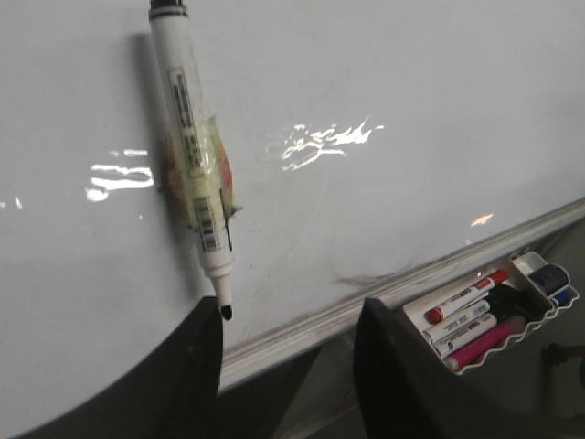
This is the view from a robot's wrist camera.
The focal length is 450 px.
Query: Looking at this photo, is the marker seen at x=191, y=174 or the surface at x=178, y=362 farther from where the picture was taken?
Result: the marker seen at x=191, y=174
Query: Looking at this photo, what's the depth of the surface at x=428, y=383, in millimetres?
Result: 76 mm
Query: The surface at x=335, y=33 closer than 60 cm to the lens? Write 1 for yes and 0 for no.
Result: 1
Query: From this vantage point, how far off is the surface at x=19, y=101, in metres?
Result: 0.182 m
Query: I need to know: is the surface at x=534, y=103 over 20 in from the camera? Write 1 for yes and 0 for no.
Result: 0
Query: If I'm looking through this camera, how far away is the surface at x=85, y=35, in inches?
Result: 7.6 in
